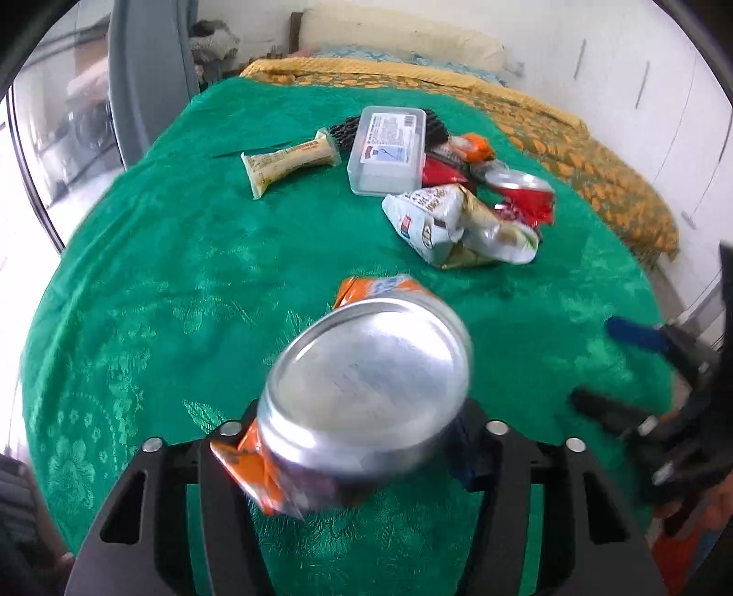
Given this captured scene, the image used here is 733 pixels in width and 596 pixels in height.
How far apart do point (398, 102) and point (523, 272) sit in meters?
0.479

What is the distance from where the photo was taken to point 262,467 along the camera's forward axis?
0.063 meters

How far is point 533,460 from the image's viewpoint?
0.064 metres

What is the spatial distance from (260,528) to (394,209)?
0.199m

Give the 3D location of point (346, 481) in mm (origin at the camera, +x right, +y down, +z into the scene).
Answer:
(-5, 43, 60)

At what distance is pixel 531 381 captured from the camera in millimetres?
131

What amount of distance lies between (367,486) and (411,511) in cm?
5.0

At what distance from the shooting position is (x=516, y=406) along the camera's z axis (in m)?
0.122

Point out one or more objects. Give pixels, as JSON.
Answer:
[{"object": "cream pillow", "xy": [398, 36]}, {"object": "grey curtain", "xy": [146, 77]}]

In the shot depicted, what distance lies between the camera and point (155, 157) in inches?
10.43

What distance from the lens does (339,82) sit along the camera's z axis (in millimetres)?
643

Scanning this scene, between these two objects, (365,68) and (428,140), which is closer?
(428,140)

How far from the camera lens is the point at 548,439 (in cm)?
11.1

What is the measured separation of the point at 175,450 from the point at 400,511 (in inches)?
3.44

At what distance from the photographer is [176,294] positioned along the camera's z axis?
145 mm

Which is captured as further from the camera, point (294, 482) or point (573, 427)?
point (573, 427)

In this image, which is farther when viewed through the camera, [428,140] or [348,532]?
[428,140]

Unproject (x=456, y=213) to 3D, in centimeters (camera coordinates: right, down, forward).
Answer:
(5.0, -5.2, 14.6)
